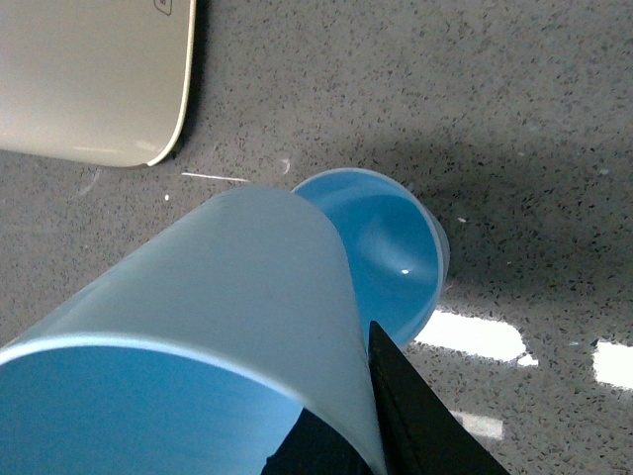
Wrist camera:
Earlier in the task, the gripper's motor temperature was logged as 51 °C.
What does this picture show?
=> A gripper holds a light blue cup close to the camera, with another blue cup behind it on a speckled grey surface and part of a beige object in the top left corner.
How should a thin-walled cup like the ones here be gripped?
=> Gently, without squeezing hard
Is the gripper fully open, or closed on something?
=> Closed on something
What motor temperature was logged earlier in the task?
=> 51 °C
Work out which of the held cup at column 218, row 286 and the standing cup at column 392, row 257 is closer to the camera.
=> It's the held cup.
